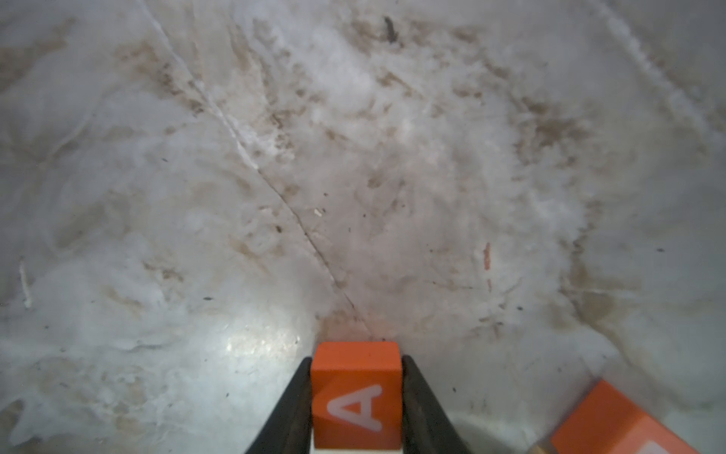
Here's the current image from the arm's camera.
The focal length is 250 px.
Quick one: depth of the block @ (355, 397)?
83 mm.
What is the direct line distance between the block @ (355, 397) and point (70, 89)?
141 mm.
Depth estimate for point (103, 156), please.
92 mm.
